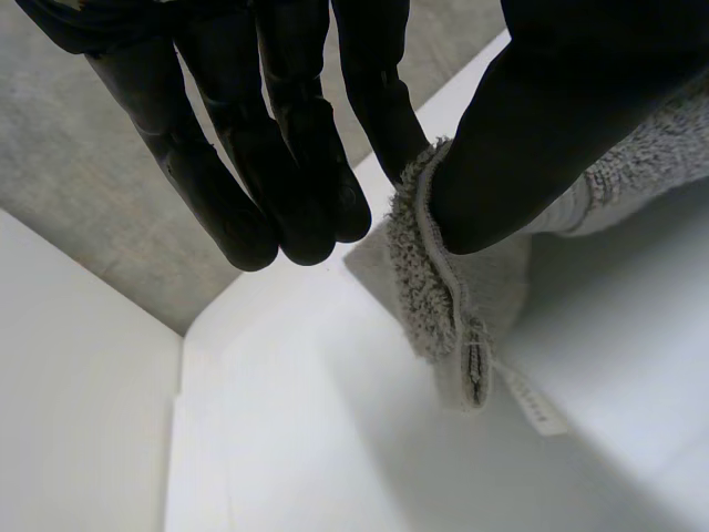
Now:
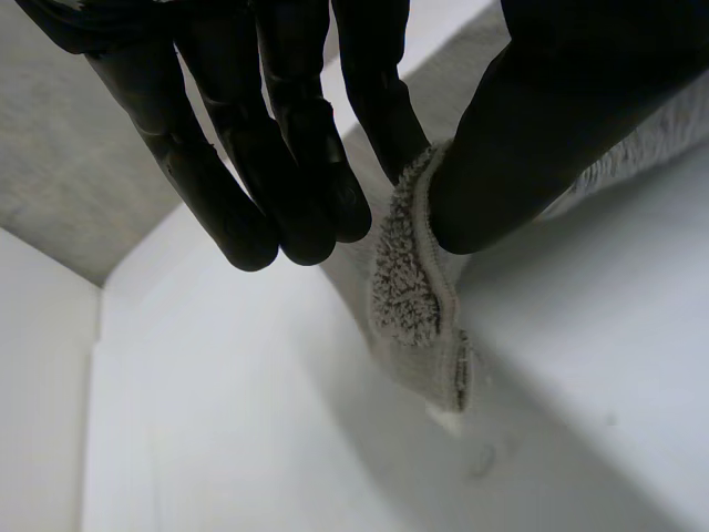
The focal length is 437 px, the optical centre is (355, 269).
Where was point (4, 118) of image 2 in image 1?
[111, 179]
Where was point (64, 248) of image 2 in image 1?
[152, 298]
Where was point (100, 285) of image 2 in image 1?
[182, 334]
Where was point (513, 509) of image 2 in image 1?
out of view
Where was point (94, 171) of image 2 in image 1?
[183, 225]
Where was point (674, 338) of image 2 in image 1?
out of view
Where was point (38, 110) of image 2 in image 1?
[139, 171]
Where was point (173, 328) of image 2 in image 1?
[254, 387]
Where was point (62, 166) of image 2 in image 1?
[156, 221]
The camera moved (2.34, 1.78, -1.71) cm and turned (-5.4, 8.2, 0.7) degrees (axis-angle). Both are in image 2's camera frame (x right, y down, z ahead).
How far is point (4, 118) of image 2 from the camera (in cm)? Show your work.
In image 1: (111, 179)
Lens distortion: small
Without the rotation = (111, 179) rotated by (5.4, -8.2, -0.7) degrees = (12, 127)
Shift in y = 127 − 118 = 9 px, too small to triangulate
Depth by eye ≈ 51.5 cm
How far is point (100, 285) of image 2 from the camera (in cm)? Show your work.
In image 1: (182, 334)
Lens distortion: small
Without the rotation = (182, 334) rotated by (5.4, -8.2, -0.7) degrees = (108, 298)
Shift in y = 298 − 285 = 13 px
Pixels from centre = 298 − 269 = 29 px
Depth = (focal length × move down − pixels from centre × move ahead) ÷ shift = (437 × 1.78 − 29 × (-1.71)) ÷ 13 = (777.86 − (-49.59)) ÷ 13 = 827.45 ÷ 13 = 63.7 cm
